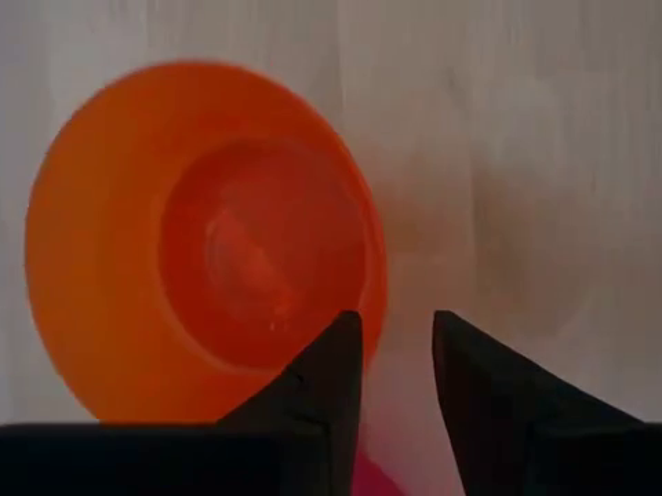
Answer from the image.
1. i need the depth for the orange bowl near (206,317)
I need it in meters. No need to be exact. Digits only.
0.18
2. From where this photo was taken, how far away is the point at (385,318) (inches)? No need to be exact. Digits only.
6
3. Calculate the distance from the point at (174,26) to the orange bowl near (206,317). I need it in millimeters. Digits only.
117
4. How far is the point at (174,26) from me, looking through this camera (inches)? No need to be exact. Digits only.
7
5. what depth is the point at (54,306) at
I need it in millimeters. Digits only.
152
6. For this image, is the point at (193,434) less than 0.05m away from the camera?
Yes.
